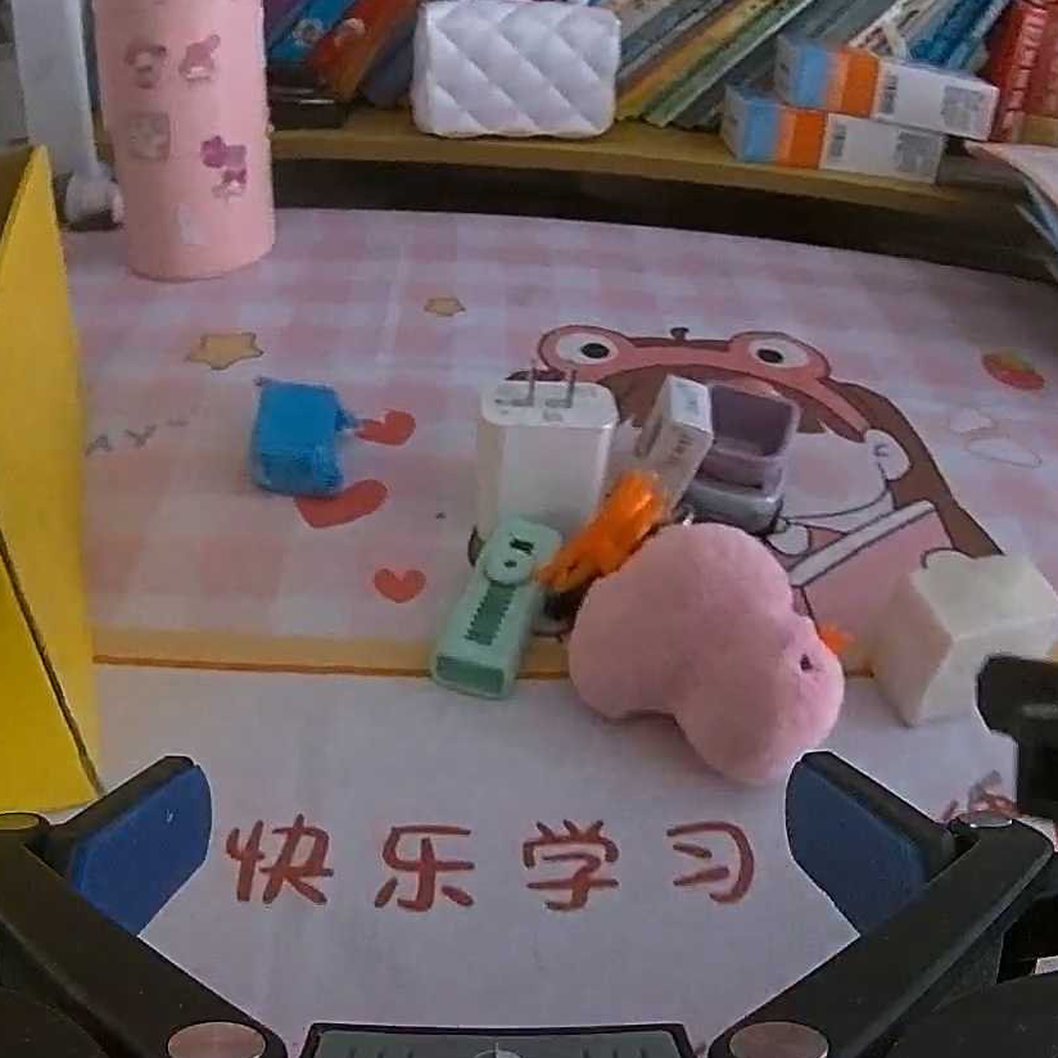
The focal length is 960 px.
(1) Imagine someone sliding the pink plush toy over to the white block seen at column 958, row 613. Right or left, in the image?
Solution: Right.
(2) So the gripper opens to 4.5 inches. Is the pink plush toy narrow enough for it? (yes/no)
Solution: Yes.
